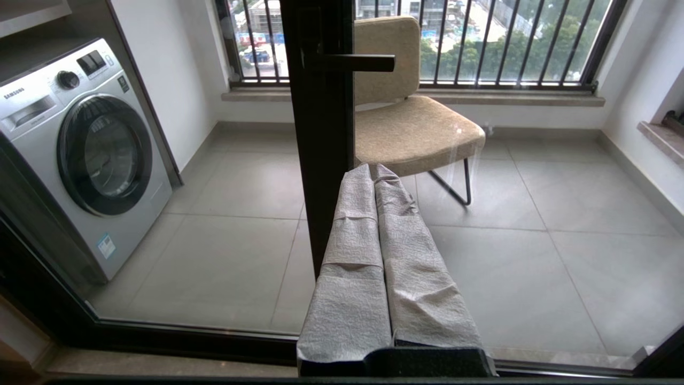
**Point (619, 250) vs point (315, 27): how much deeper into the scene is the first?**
3.4 ft.

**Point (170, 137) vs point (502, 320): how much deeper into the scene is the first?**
1.7 ft.

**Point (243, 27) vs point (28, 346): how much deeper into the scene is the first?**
2.9 ft.

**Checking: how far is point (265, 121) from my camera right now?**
7.3 ft.

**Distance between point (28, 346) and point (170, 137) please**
3.4 ft.

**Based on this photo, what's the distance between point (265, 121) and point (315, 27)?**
6.1 ft.

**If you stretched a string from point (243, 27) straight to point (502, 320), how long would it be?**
6.5 ft.

